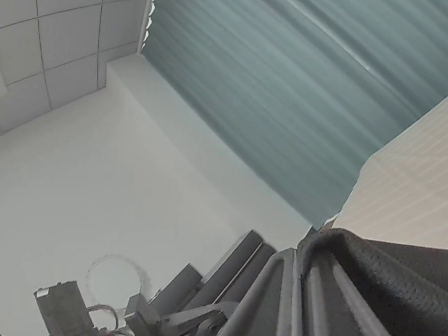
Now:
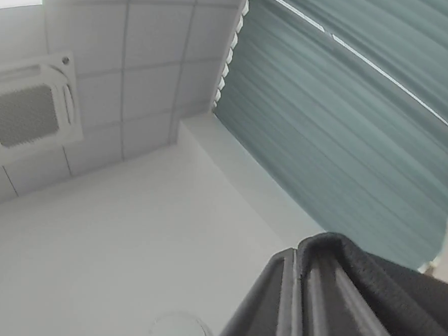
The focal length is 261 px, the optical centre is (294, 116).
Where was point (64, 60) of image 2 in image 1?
out of view
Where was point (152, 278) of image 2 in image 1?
[87, 228]
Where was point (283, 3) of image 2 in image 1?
out of view
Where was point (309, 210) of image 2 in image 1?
[238, 152]
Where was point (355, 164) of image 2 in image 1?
[279, 108]
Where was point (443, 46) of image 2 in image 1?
out of view
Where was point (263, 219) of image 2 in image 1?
[191, 162]
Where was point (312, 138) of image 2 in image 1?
[237, 81]
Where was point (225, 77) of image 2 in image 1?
[151, 15]
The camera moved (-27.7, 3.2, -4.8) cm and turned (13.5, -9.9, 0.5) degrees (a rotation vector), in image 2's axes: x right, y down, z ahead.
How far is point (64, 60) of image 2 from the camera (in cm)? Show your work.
Same point in image 1: out of view, so can't triangulate
Depth by eye ≈ 154.2 cm
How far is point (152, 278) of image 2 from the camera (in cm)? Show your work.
Same point in image 1: (87, 228)
Lens distortion: too large to triangulate
Depth by eye ≈ 189.9 cm
